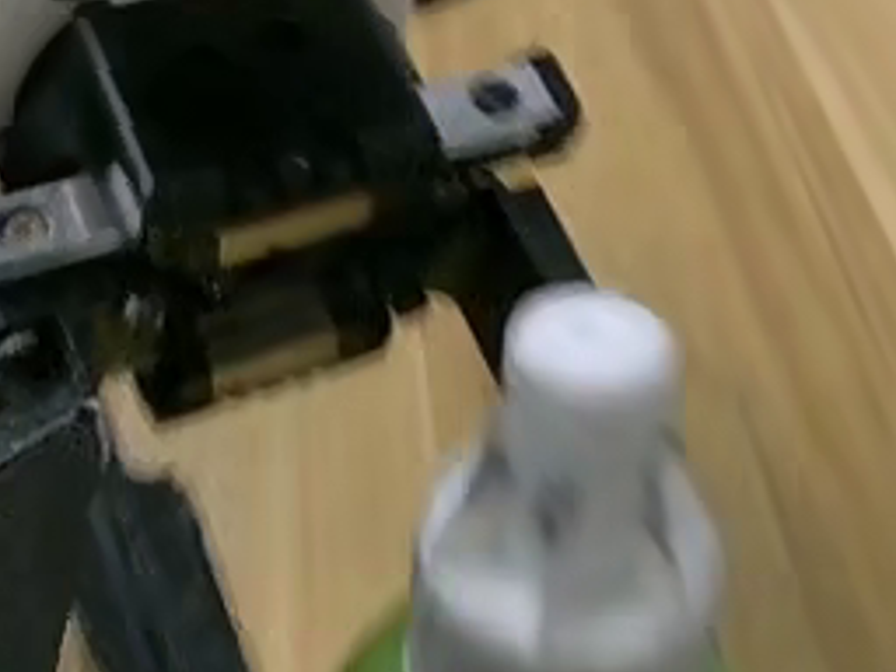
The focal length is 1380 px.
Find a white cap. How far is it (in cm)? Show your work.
Pixel: (568, 554)
Opposite edges: (424, 525), (720, 553)
Size in pixels = √((720 − 424)² + (553 − 525)²) = 297 px
Actual size ≈ 2.8 cm
Distance from the camera = focal length × actual size ÷ size in pixels = 1380 × 2.8 ÷ 297 = 13.0 cm
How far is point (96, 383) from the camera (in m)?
0.167
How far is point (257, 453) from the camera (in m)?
0.350
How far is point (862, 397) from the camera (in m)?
0.346
